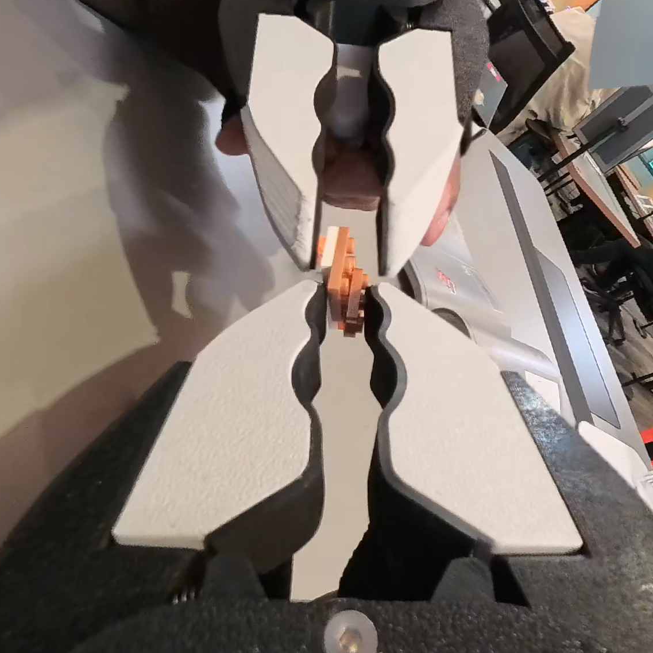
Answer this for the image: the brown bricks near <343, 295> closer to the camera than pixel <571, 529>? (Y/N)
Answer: N
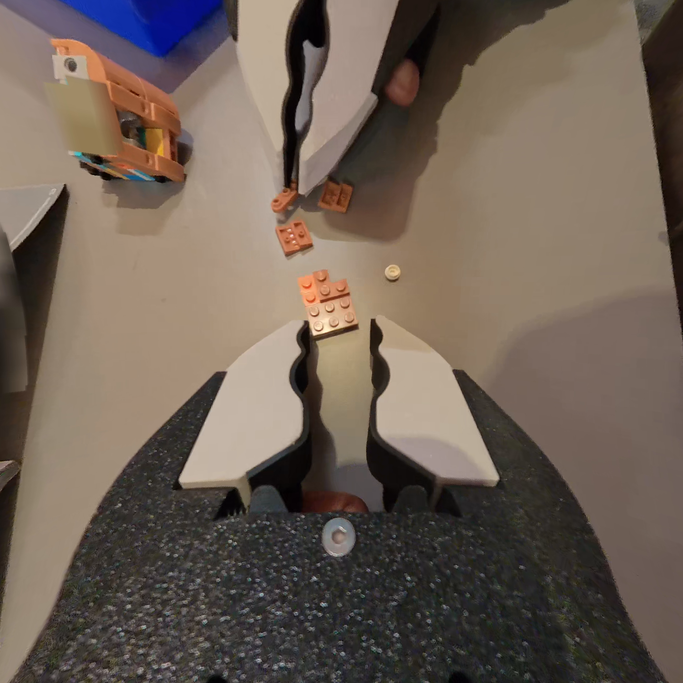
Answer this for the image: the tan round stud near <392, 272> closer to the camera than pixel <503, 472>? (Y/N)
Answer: N
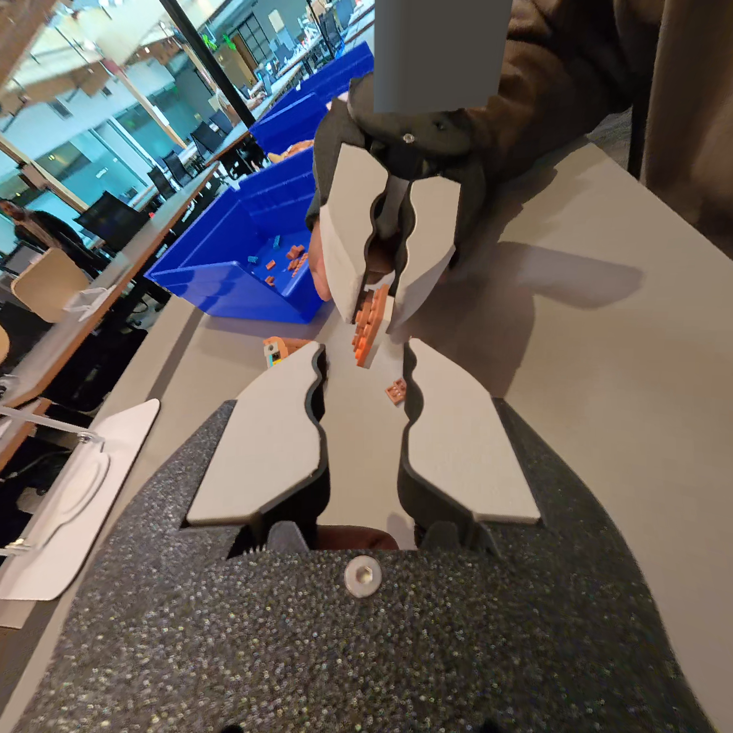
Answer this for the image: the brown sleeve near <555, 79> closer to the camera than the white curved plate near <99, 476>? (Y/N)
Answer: Y
